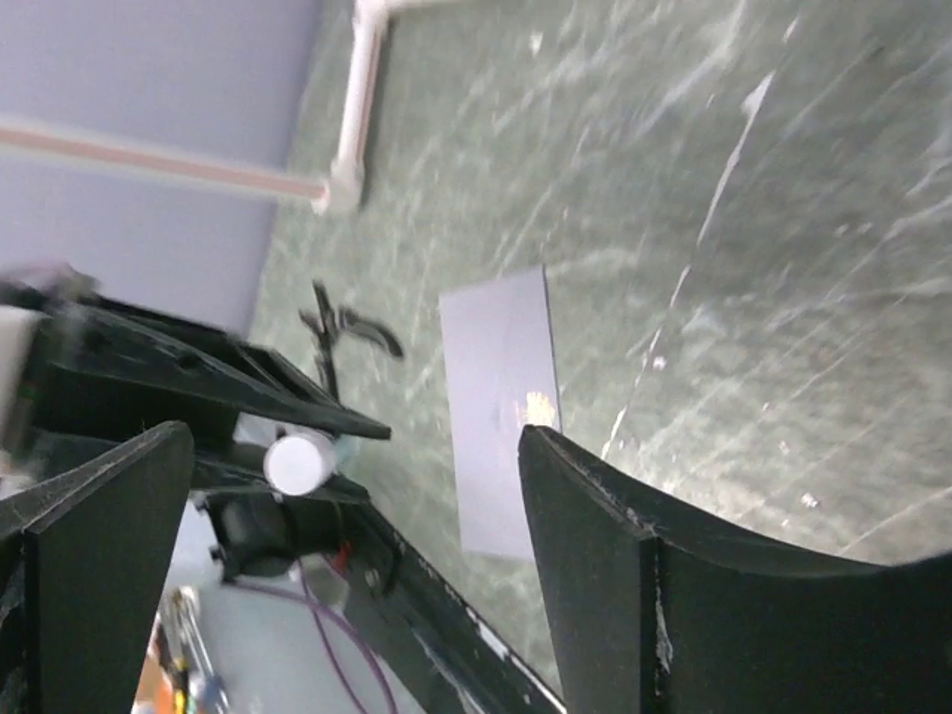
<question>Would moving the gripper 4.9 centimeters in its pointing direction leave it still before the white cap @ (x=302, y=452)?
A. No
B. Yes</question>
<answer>A</answer>
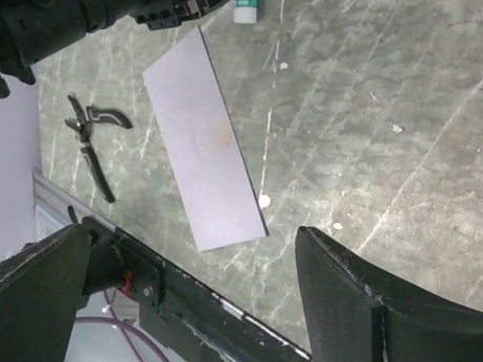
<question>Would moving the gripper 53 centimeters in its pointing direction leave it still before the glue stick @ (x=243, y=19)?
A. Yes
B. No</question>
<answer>B</answer>
